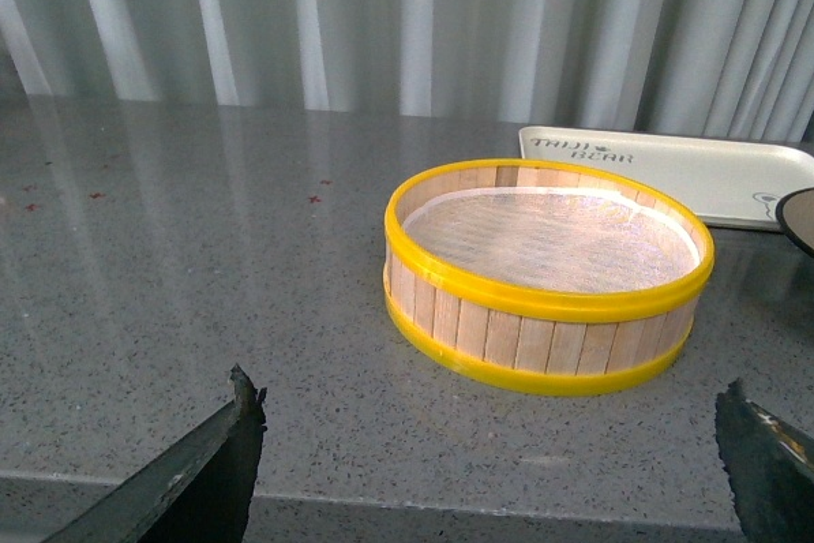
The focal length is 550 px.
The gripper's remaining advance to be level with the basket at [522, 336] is 0.167 metres.
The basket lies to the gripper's right.
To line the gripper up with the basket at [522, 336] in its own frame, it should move 0.039 metres right and 0.096 metres down.
